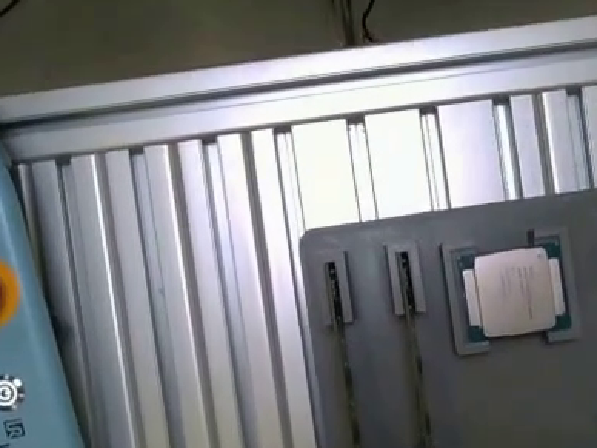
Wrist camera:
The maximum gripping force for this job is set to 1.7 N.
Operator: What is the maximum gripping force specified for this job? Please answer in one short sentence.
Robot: The maximum gripping force is 1.7 N.
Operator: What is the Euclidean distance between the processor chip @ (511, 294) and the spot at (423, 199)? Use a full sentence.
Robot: The estimated distance from the spot at (423, 199) to the processor chip @ (511, 294) is 2.7 inches.
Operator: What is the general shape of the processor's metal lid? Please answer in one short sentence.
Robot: The metal lid of the processor is roughly square.
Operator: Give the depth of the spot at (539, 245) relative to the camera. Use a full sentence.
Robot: The camera sees the spot at (539, 245) at a depth of 11.7 inches.
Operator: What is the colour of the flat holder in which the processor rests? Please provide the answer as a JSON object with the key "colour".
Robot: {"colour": "grey"}
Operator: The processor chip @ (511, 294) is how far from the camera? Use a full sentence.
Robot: From the lens, the processor chip @ (511, 294) is about 11.5 inches away.
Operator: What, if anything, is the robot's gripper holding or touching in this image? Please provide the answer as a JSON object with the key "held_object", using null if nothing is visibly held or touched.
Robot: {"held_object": null}
